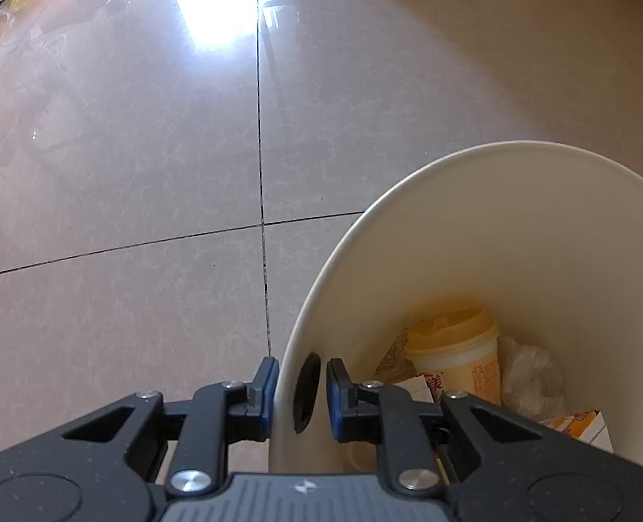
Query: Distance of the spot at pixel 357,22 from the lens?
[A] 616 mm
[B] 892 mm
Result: [A] 616 mm
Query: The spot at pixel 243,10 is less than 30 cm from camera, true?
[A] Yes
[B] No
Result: [B] No
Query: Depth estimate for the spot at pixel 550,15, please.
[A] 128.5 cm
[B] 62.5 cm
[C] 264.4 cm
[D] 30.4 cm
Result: [B] 62.5 cm
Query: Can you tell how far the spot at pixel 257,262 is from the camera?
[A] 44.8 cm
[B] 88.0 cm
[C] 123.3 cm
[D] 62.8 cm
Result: [A] 44.8 cm
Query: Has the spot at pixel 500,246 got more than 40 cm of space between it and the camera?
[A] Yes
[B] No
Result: [B] No
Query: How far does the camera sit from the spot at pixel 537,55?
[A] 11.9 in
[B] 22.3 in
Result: [B] 22.3 in
